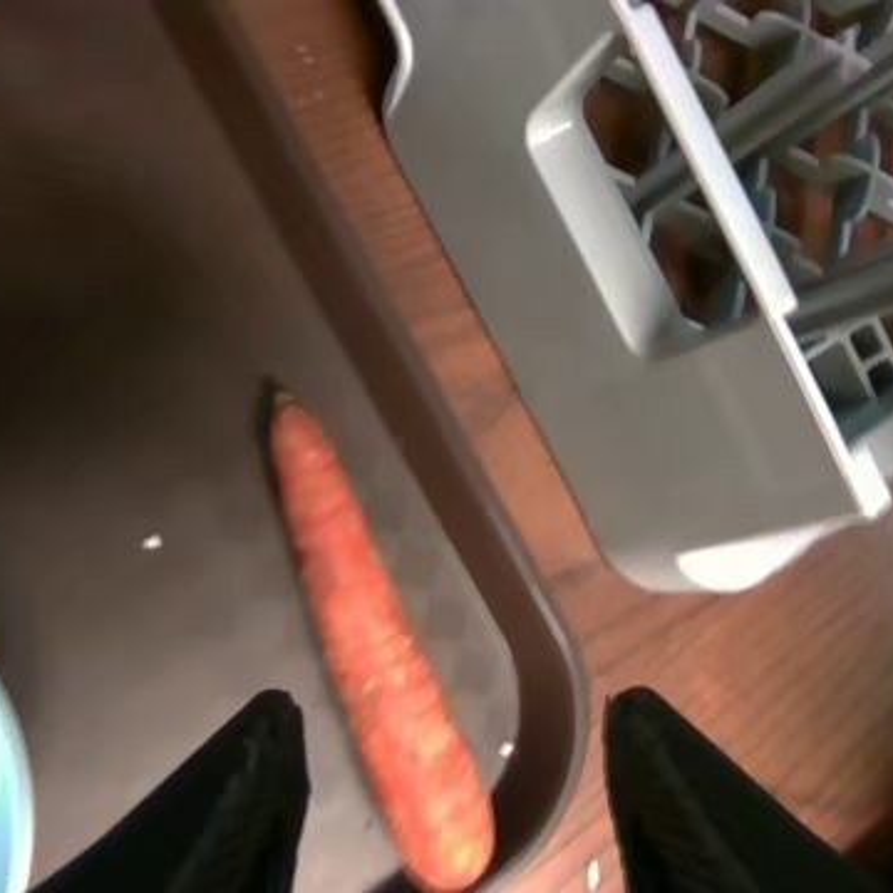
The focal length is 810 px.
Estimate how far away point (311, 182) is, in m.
0.221
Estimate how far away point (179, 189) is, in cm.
21.5
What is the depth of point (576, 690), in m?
0.223
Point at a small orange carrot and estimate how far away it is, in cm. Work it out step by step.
Location: (373, 651)
Edge pixels: (322, 654), (407, 617)
Size in the image = √((407 - 322)² + (654 - 617)²) = 93 px
True size ≈ 2.3 cm
Depth = focal length · true size / size in the image = 810 · 2.3 / 93 = 20.0 cm
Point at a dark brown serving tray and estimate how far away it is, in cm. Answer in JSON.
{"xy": [504, 596], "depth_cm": 22.7}
